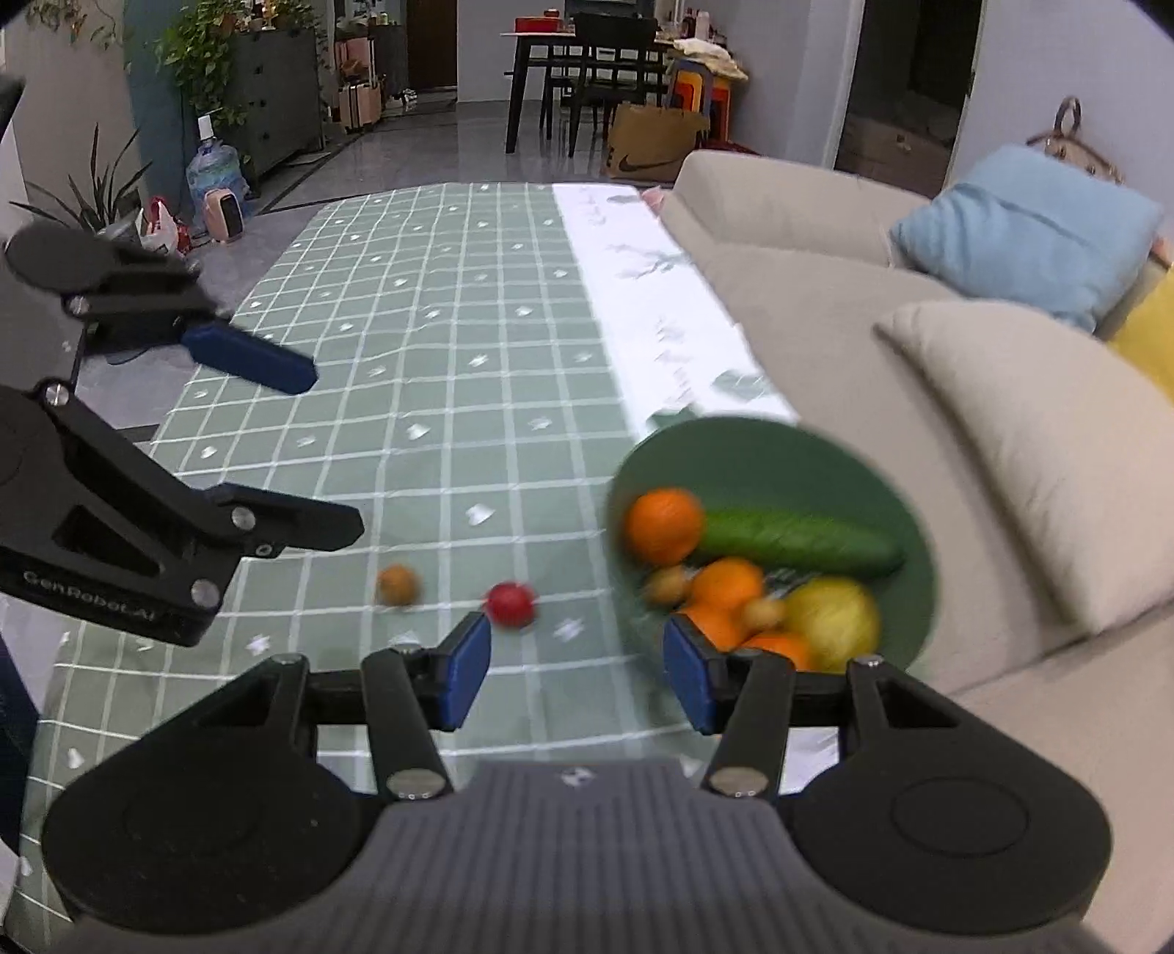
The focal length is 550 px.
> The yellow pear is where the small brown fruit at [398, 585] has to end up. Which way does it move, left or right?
Right
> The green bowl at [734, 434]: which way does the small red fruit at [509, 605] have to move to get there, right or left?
Right
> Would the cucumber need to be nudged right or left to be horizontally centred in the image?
Left
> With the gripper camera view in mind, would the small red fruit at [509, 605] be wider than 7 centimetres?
No
